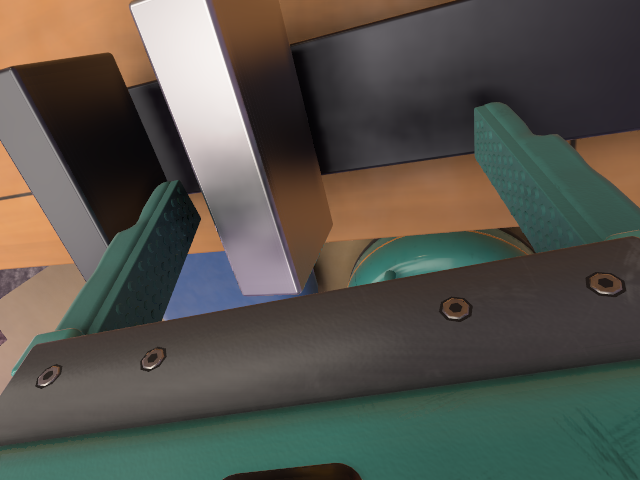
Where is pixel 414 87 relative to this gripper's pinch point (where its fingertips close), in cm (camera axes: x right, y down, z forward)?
(3.8, -3.6, 1.3)

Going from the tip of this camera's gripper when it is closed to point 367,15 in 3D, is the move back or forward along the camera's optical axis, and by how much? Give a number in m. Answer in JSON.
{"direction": "forward", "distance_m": 0.023}

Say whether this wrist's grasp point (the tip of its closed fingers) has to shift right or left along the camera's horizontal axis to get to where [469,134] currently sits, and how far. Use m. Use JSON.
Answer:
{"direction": "right", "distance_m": 0.062}

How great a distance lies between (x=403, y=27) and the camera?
0.502ft

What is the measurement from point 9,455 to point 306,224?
0.109 metres

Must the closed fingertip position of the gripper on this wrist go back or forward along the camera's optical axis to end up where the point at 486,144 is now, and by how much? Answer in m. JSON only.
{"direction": "back", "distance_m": 0.021}

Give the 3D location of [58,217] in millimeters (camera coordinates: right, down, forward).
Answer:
(-106, -9, 160)

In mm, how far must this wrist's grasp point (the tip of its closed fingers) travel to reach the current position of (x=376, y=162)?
42

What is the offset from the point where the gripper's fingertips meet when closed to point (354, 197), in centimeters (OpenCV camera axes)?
(1.8, 0.4, 6.9)

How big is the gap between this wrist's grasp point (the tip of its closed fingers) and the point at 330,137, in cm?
3.8

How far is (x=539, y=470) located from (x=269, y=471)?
3.0 centimetres

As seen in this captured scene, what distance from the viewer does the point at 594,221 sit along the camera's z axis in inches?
3.20

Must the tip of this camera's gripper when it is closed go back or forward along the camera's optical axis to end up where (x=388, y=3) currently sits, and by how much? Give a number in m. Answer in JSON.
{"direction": "forward", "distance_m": 0.019}

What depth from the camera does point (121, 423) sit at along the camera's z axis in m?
0.060

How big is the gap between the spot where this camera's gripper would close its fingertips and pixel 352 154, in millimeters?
38

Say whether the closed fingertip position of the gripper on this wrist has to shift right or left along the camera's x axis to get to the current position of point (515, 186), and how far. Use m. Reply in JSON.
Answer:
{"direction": "right", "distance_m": 0.053}

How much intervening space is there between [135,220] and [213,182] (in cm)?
6.9

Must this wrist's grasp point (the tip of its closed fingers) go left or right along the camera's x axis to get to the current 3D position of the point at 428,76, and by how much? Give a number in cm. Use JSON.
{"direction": "right", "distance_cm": 4.2}

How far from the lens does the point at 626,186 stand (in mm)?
182

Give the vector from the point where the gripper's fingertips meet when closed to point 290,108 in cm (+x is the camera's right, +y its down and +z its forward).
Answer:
(-1.3, -2.1, -0.4)
